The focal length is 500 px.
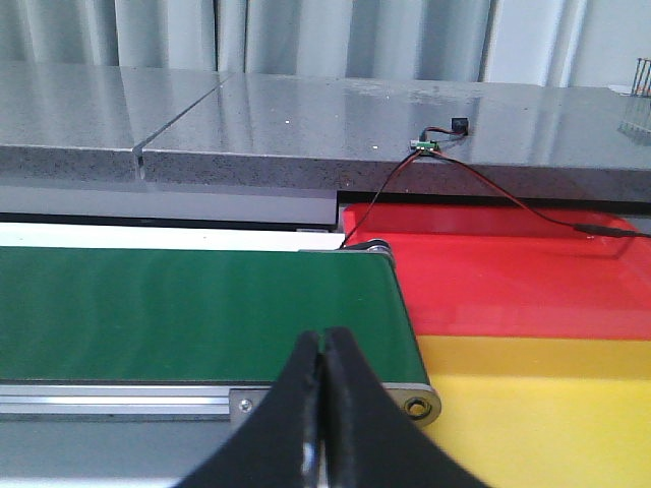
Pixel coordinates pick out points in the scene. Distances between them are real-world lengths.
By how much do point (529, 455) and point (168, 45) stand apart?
1123mm

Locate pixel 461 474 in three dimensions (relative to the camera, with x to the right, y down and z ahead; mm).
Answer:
(17, 30, 63)

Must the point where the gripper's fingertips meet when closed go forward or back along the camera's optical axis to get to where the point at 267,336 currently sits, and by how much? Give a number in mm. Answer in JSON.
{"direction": "forward", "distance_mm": 190}

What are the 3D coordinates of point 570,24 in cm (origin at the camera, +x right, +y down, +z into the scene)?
(53.4, -44.7, 109.1)

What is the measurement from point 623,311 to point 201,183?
1.453 feet

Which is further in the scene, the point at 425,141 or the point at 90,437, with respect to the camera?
the point at 425,141

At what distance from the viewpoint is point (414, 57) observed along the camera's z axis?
46.24 inches

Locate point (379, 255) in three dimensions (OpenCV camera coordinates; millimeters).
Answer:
(46, 19, 400)

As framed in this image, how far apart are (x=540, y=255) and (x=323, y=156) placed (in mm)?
263

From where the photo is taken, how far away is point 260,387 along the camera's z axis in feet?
0.883

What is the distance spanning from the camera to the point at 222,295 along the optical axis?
34.5 cm

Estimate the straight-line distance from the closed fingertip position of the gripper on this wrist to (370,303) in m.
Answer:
0.227

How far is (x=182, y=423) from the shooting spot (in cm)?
28.4

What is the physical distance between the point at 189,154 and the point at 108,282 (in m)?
0.229

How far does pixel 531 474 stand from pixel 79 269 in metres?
0.330

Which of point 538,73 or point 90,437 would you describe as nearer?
point 90,437

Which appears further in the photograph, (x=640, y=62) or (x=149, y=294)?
(x=640, y=62)

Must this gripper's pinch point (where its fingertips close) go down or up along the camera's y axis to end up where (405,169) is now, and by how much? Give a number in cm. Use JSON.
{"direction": "up", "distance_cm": 10.1}

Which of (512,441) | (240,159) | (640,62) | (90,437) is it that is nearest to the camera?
(90,437)

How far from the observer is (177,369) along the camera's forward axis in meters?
0.278

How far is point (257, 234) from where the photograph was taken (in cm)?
59.7

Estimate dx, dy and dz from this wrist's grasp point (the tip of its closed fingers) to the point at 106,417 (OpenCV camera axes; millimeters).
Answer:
(-121, 69, 159)

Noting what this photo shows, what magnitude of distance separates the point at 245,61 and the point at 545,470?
1.055 metres

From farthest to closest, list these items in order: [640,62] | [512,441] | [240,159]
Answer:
[640,62]
[240,159]
[512,441]

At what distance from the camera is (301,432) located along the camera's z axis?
73mm

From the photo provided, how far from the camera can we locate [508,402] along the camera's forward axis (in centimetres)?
35.4

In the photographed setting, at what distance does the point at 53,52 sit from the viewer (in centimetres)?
117.2
